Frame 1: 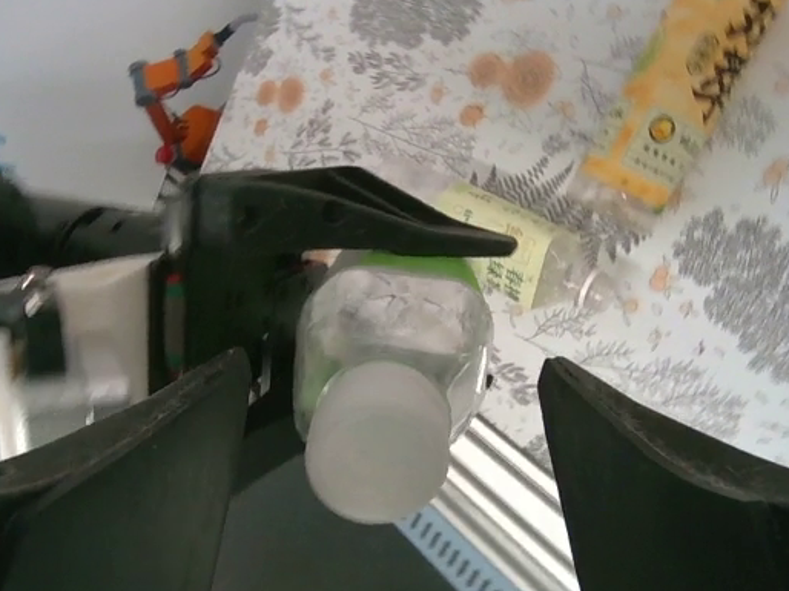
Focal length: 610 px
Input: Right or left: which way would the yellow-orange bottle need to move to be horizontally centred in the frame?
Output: Left
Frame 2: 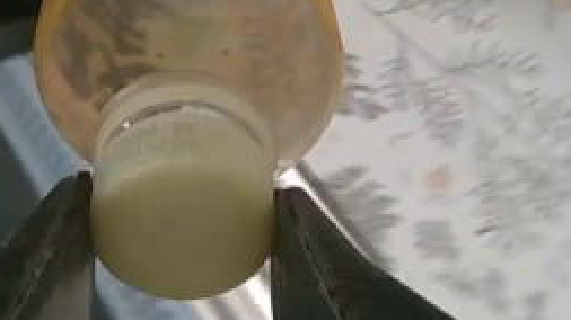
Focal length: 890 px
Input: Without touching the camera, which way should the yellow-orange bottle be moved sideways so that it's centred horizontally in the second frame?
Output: Right
